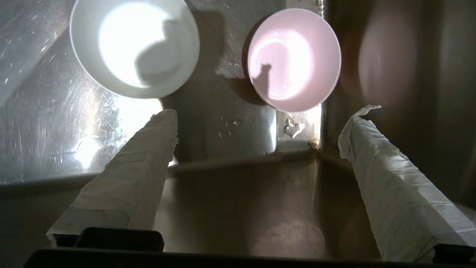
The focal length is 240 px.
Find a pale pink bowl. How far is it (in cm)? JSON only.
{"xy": [295, 48], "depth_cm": 32.5}
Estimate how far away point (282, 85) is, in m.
0.329
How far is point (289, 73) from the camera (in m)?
0.329
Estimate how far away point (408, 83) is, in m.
0.250
